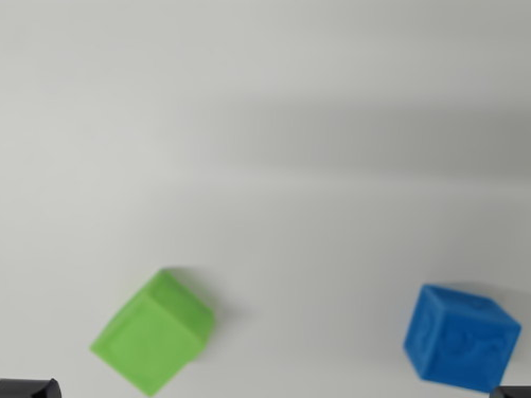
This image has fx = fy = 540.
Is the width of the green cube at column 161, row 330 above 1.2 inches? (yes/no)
yes

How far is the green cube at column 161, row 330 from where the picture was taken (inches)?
approx. 14.0 inches

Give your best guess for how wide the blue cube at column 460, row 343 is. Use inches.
approx. 2.9 inches

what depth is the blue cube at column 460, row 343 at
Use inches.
approx. 14.2 inches

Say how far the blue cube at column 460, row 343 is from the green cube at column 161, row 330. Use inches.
approx. 7.8 inches

